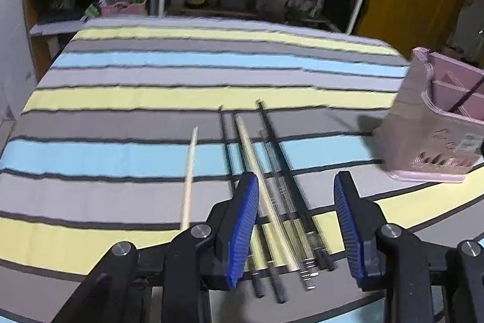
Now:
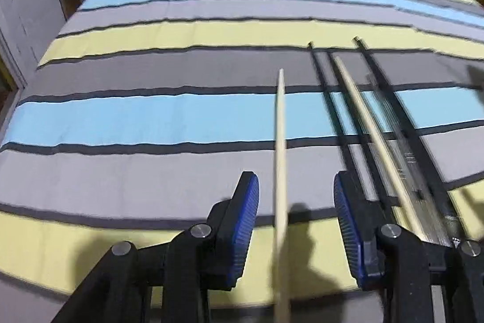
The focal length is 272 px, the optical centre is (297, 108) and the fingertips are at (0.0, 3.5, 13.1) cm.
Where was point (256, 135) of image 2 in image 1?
[174, 173]
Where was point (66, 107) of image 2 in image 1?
[47, 147]
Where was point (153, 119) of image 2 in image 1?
[108, 159]
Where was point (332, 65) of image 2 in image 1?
[234, 123]
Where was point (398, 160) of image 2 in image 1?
[272, 193]
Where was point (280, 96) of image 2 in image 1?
[192, 146]
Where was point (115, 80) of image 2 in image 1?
[81, 130]
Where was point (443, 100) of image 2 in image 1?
[324, 147]
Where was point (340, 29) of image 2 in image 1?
[248, 93]
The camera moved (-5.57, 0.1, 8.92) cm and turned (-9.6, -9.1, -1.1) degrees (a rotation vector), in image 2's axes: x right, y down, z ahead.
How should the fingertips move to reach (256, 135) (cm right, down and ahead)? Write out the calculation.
Same point in image 1: (174, 173)
Lens distortion: too large to triangulate
Depth: about 18.1 cm
Right of the camera = (x - centre x) * depth / focal length = (256 - 297) * 18.1 / 272 = -2.7 cm
Down from the camera = (y - centre y) * depth / focal length = (135 - 108) * 18.1 / 272 = 1.8 cm
From the fingertips = (right, down, depth) - fingertips = (-2.7, 1.8, 18.1) - (0.0, 3.5, 13.1) = (-2.7, -1.7, 5.0) cm
Between the fingers? no
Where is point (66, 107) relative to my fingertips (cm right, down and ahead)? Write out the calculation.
Same point in image 1: (47, 147)
Lens distortion: too large to triangulate
Depth: about 16.1 cm
Right of the camera: about -18.8 cm
Down from the camera: about -0.1 cm
From the fingertips = (right, down, depth) - fingertips = (-18.8, -0.1, 16.1) - (0.0, 3.5, 13.1) = (-18.8, -3.6, 3.0) cm
Between the fingers? no
